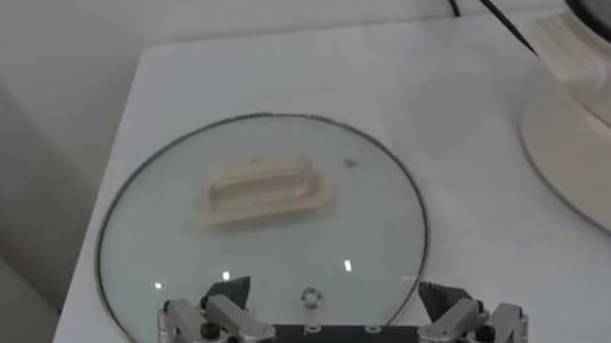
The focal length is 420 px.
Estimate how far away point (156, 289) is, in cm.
31.4
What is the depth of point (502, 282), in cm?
32.0
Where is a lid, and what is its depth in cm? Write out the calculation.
Pixel: (276, 198)
Edges: (98, 248), (423, 205)
Size in the image = √((423 − 98)² + (248 − 205)²) = 328 px
Physical size ≈ 27.5 cm
Distance from the camera = focal length × physical size ÷ size in the image = 420 × 27.5 ÷ 328 = 35.2 cm
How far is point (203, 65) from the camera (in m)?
0.534
